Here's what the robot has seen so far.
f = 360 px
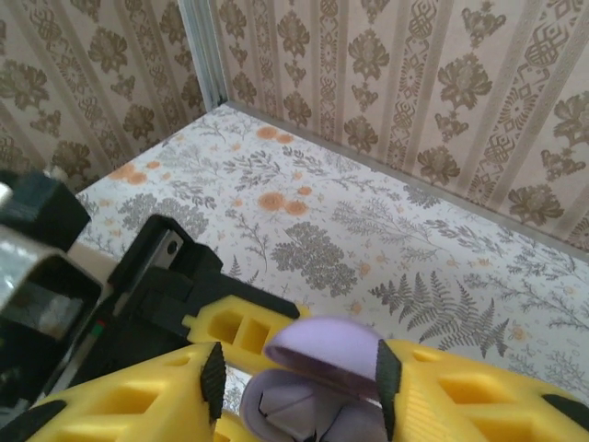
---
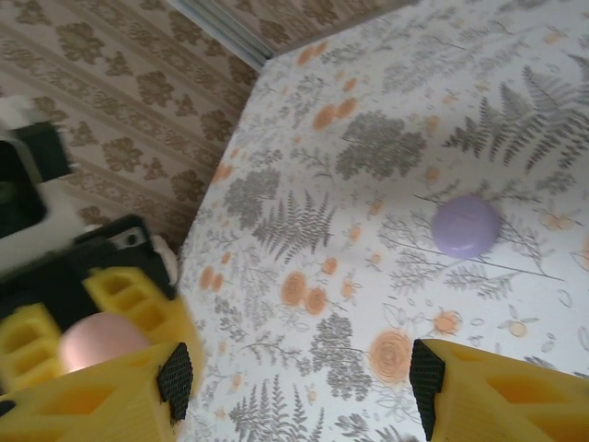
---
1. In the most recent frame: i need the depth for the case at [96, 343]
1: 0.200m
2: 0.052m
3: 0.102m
3
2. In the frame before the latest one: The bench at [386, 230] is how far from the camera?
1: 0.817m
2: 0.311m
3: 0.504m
3
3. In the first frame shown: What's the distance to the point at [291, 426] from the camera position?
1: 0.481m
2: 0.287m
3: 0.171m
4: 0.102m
4
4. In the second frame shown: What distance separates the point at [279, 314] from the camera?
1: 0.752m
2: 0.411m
2
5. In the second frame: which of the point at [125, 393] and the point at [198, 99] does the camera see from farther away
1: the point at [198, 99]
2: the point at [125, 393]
1
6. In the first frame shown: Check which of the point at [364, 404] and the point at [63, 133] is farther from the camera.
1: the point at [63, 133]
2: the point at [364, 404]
1
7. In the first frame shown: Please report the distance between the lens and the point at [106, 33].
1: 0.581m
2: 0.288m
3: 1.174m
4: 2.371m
1
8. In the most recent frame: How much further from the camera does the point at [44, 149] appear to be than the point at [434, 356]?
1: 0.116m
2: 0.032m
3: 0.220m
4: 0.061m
4
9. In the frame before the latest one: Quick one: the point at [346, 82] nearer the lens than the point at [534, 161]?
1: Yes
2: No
2
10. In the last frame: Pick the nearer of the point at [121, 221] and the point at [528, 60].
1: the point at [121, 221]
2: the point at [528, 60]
1
